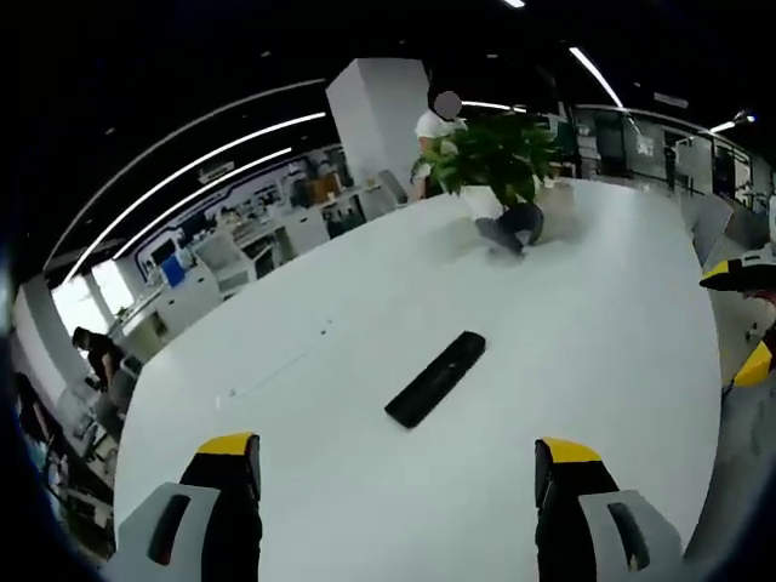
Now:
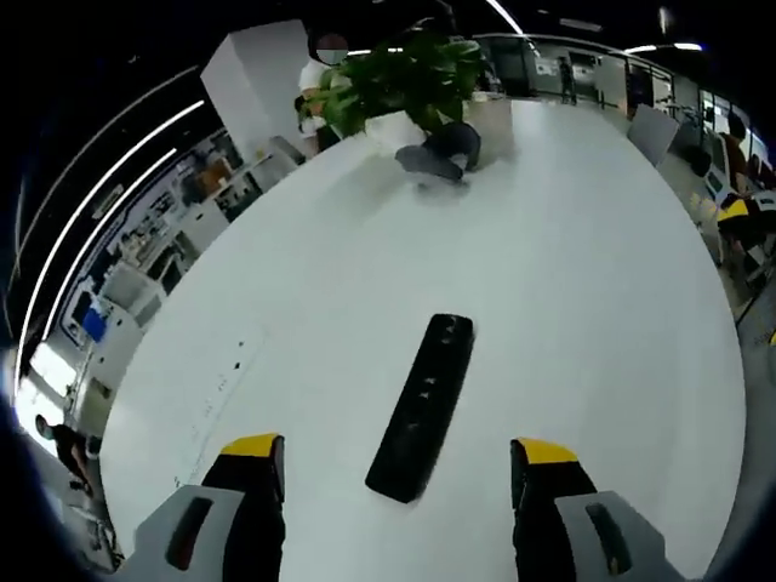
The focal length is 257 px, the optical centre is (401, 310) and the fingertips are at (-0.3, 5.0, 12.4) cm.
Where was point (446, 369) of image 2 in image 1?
[461, 361]
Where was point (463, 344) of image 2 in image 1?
[477, 351]
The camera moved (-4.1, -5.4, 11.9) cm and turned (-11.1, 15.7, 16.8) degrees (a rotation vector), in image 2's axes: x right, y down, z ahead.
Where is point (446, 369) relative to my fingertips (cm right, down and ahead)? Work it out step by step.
Same point in image 1: (461, 361)
Lens distortion: small
With the camera's turn undone = (461, 361) rotated by (11.1, -15.7, -16.8) degrees = (394, 302)
Parallax in y = 302 − 369 = -67 px
Pixels from centre = 302 − 310 = -8 px
Depth = (focal length × move down − pixels from centre × move ahead) / parallax = (257 × (-5.4) − (-8) × 11.9) / (-67) = (-1387.8 − (-95.2)) / (-67) = -1292.6 / (-67) = 19.3 cm
Right of the camera = (x − centre x) × depth / focal length = (446 − 401) × 19.3 / 257 = 3.4 cm
Down from the camera = (y − centre y) × depth / focal length = (369 − 310) × 19.3 / 257 = 4.4 cm
Offset = (right, down, depth) − fingertips = (3.4, 4.4, 19.3) − (-0.3, 5.0, 12.4) = (3.7, -0.6, 6.9) cm
Would the fingertips close on that exact spot? no
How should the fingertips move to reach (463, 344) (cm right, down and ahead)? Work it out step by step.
Same point in image 1: (477, 351)
Lens distortion: small
With the camera's turn undone = (477, 351) rotated by (11.1, -15.7, -16.8) degrees = (406, 288)
Parallax in x = 406 − 463 = -57 px
Pixels from centre = 406 − 401 = 5 px
Depth = (focal length × move right − pixels from centre × move ahead) / parallax = (257 × (-4.1) − 5 × 11.9) / (-57) = (-1053.7 − 59.5) / (-57) = -1113.2 / (-57) = 19.5 cm
Right of the camera ≈ 4.9 cm
Down from the camera ≈ 2.7 cm
Offset = (right, down, depth) − fingertips = (4.9, 2.7, 19.5) − (-0.3, 5.0, 12.4) = (5.2, -2.3, 7.1) cm
Would the fingertips close on that exact spot? no
